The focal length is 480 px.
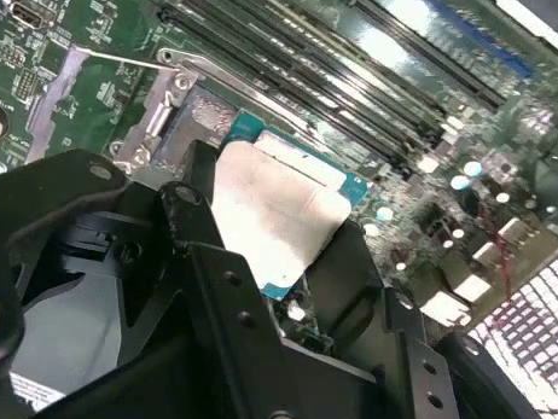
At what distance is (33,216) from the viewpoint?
0.267 feet

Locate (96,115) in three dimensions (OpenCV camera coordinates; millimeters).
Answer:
(-95, -49, 244)

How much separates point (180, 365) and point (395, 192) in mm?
214

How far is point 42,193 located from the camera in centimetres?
8.8

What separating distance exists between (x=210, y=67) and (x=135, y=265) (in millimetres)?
148

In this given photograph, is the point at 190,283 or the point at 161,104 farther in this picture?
the point at 161,104

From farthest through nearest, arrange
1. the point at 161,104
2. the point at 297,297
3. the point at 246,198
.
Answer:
the point at 297,297 → the point at 161,104 → the point at 246,198

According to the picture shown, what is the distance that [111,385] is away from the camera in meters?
0.065

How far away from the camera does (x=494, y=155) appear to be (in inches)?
10.29

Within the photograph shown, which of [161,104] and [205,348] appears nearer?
[205,348]

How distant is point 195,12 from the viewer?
0.219 metres

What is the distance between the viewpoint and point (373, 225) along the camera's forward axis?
273mm

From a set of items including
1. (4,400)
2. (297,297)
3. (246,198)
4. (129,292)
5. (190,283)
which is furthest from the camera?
(297,297)

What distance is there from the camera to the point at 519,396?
0.354 feet

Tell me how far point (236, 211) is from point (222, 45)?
11.6cm

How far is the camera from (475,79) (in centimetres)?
23.4

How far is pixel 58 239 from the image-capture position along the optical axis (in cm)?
9.8

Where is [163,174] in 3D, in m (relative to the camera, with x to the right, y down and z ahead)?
(-0.063, -0.019, 0.256)

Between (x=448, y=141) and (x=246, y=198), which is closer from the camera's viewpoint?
(x=246, y=198)

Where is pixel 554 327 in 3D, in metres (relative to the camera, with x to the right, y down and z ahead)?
(0.127, 0.055, 0.228)

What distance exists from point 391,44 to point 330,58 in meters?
0.029

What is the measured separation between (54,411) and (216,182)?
8.8 cm
